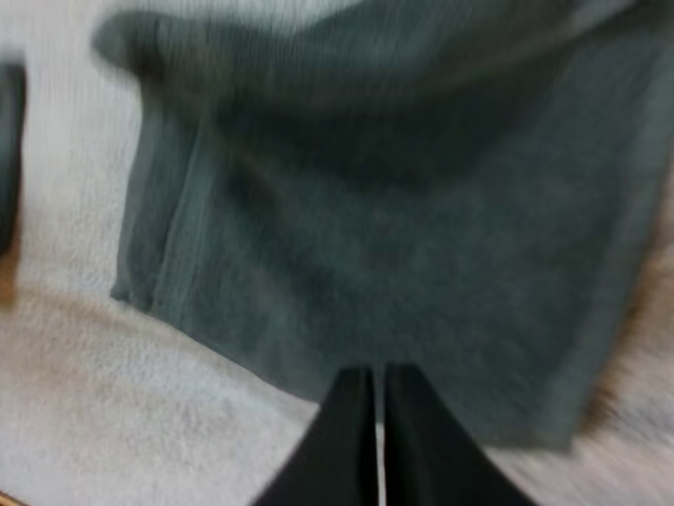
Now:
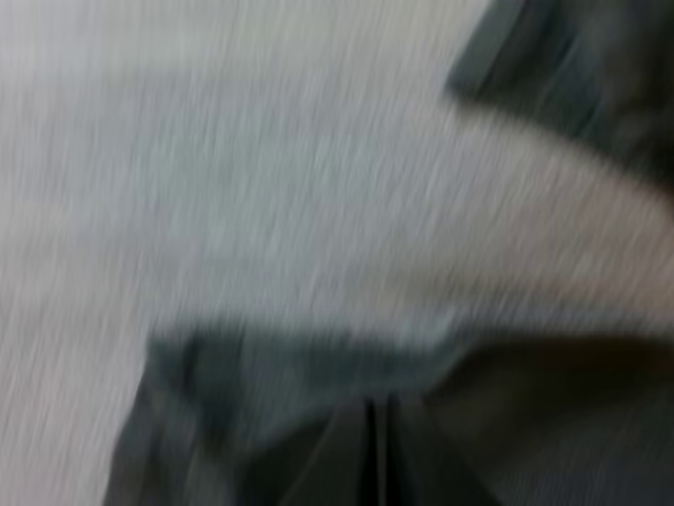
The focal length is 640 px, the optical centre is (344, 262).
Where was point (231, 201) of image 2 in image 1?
out of view
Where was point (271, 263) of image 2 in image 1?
out of view
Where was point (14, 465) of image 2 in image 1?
[71, 81]
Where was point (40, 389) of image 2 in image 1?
[81, 17]
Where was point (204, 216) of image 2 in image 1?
out of view
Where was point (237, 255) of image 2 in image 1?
out of view
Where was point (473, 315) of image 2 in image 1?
out of view
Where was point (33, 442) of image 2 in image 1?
[81, 59]
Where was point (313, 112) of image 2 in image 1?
out of view
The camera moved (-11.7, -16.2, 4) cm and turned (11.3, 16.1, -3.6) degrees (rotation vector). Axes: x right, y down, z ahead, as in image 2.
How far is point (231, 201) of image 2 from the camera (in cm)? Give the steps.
In image 1: out of view, so can't triangulate
Estimated depth ≈ 33.3 cm
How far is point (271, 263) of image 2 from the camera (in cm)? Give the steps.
In image 1: out of view, so can't triangulate
Estimated depth ≈ 32.0 cm
